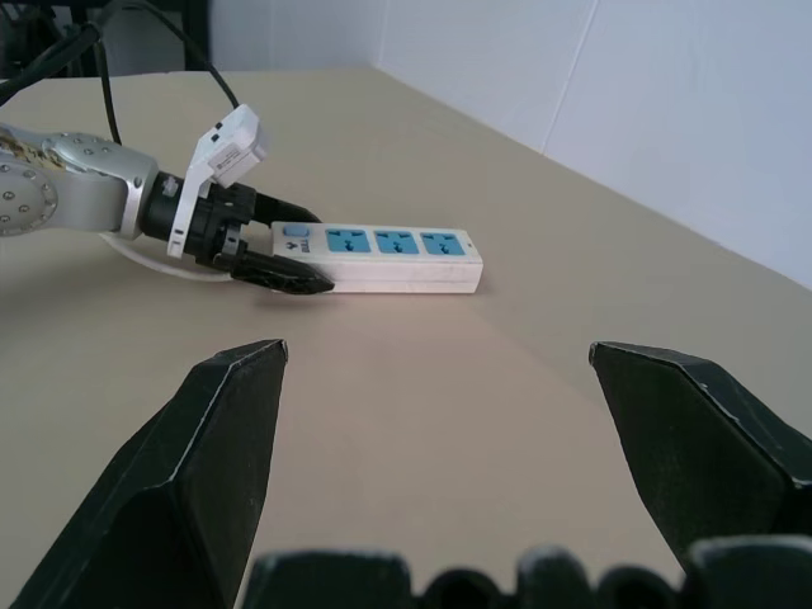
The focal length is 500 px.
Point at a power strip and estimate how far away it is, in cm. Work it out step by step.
Position in the image: (368, 259)
Edges: (286, 256), (482, 263)
Size in pixels = √((482 − 286)² + (263 − 256)²) = 196 px
Real size ≈ 16.3 cm
Depth = focal length × real size ÷ size in pixels = 500 × 16.3 ÷ 196 = 41.6 cm
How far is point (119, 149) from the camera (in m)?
0.340
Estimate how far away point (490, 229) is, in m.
0.569
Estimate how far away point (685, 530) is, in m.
0.075
